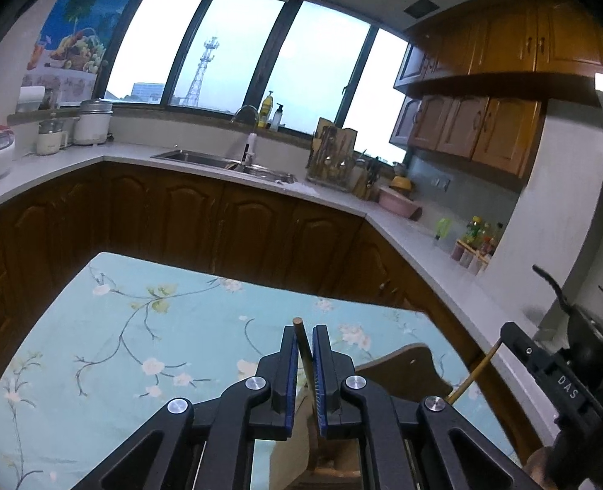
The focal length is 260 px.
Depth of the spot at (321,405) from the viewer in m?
0.07
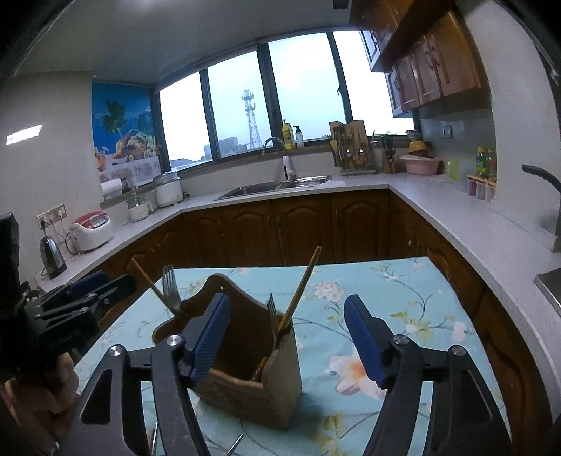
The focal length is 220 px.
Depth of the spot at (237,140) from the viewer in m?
1.70
